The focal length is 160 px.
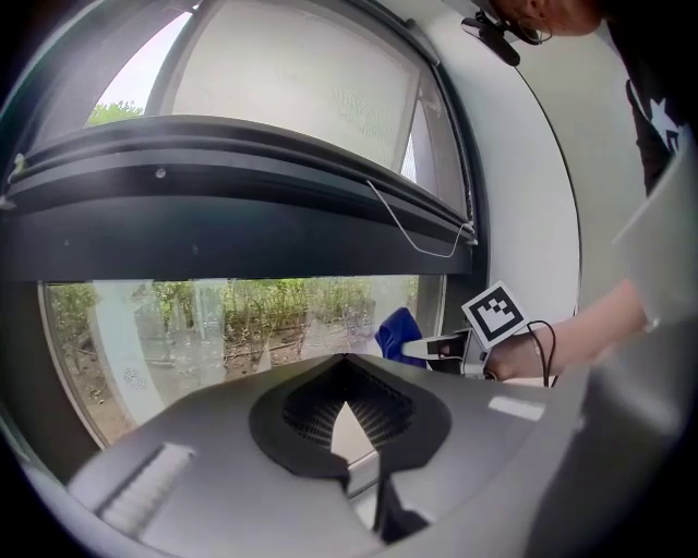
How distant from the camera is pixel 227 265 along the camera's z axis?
0.112m

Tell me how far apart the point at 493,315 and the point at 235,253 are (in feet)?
0.899

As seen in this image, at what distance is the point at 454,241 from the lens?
0.995 ft

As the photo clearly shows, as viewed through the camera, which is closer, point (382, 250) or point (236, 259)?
point (236, 259)

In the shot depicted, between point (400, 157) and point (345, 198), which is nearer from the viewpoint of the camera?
point (345, 198)

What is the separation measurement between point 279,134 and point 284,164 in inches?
1.34

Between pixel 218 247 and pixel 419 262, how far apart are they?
0.252 m

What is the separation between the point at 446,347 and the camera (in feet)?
0.645

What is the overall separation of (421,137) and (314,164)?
613 millimetres

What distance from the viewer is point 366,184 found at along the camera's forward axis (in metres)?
0.159

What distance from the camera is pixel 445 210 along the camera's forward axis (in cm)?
27.3

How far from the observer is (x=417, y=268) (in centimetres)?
24.4

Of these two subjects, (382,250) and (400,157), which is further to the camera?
(400,157)

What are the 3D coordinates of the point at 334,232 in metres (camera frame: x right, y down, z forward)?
(-0.012, -0.044, 0.161)

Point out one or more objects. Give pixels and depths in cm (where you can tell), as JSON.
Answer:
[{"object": "dark crossbar", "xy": [218, 222], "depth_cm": 10.5}, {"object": "rolled blind", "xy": [293, 88]}, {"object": "pane", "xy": [206, 332]}, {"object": "cloth", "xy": [397, 330], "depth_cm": 26.0}]

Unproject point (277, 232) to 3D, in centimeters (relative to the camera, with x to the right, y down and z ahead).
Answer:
(-5.9, -3.8, 13.2)

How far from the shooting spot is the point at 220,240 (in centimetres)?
10.7

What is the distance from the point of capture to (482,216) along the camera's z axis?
0.369m
